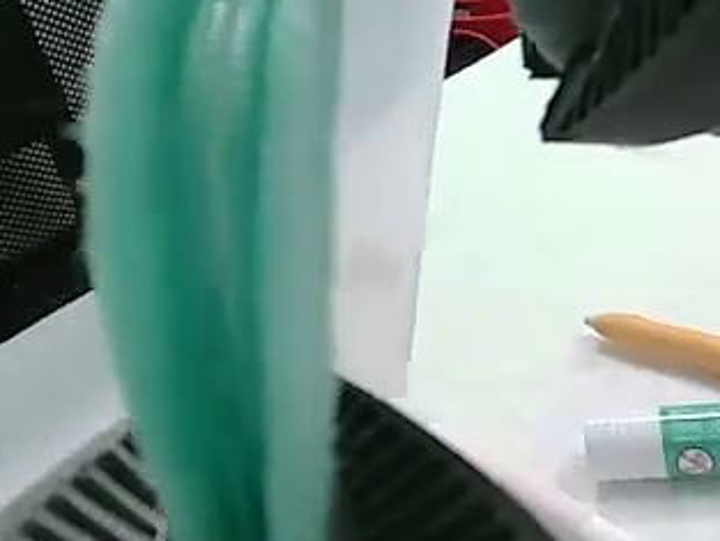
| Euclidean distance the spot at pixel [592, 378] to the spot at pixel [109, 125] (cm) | 34 |
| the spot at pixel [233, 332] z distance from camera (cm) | 9 |
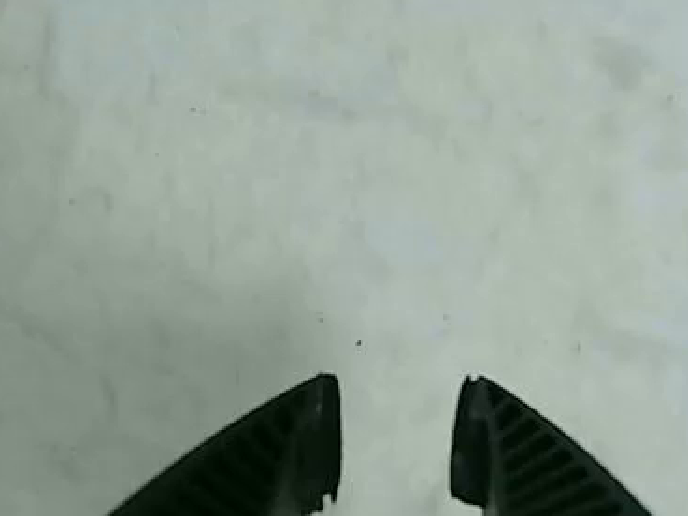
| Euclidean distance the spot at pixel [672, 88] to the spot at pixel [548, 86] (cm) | 3 |
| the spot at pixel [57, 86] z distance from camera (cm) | 20 |
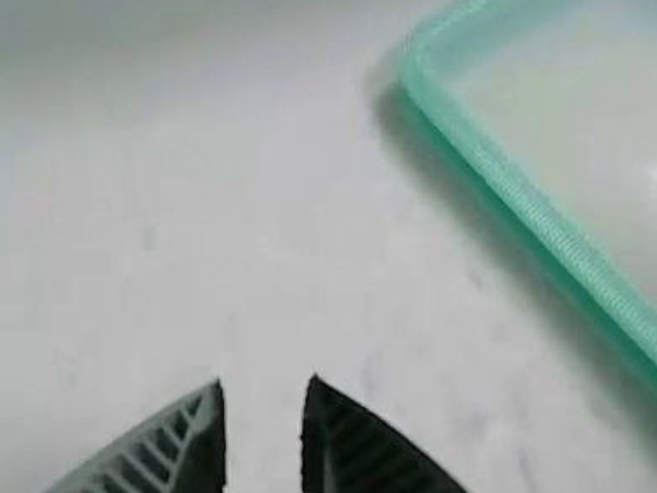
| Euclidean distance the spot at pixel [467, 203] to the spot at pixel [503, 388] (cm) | 7 |
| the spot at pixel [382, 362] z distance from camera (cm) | 25 |
